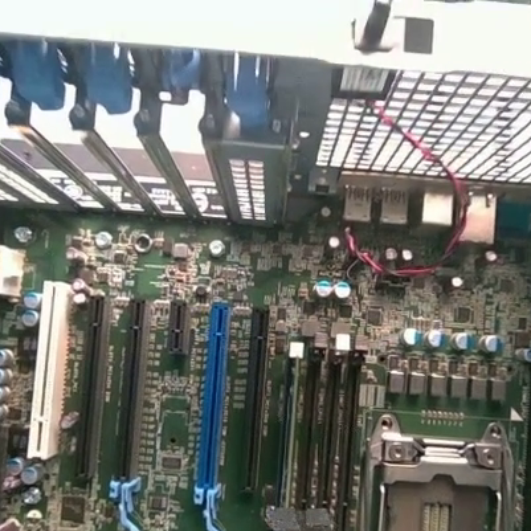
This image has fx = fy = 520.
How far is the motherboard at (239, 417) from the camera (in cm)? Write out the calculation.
Real span ≈ 27.0 cm
Edge pixels: (1, 423), (530, 410)
Span in pixels = √((530 − 1)² + (423 − 410)²) = 529 px
Depth = focal length × real span / span in pixels = 520 × 27.0 / 529 = 26.5 cm
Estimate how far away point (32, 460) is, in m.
0.262
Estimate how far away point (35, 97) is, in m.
0.155
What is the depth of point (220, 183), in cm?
20.3
